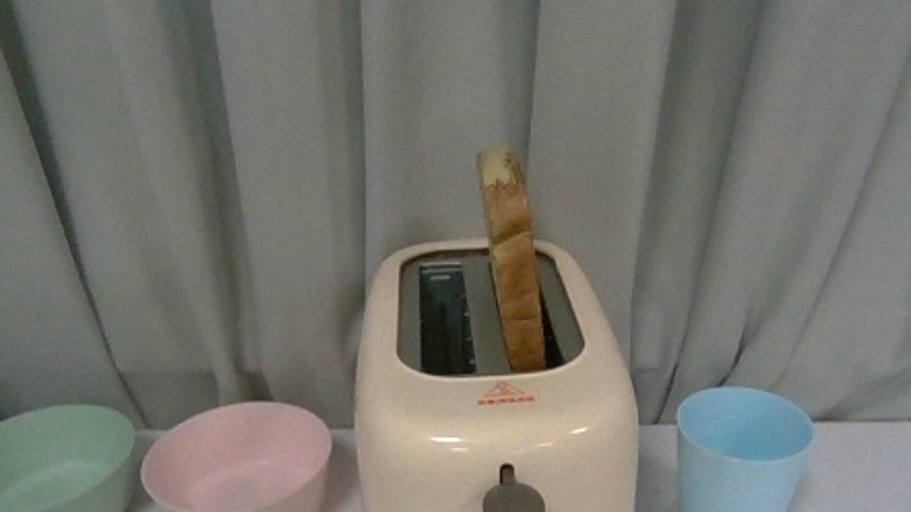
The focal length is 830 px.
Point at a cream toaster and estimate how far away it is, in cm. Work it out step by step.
Pixel: (498, 461)
Edge pixels: (357, 474), (637, 449)
Apparent size = sqrt((637 - 357)^2 + (474 - 449)^2) = 281 px
True size ≈ 12.4 cm
Depth = focal length * true size / apparent size = 830 * 12.4 / 281 = 36.6 cm
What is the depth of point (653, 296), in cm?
53.0
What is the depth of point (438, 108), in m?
0.463
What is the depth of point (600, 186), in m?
0.474
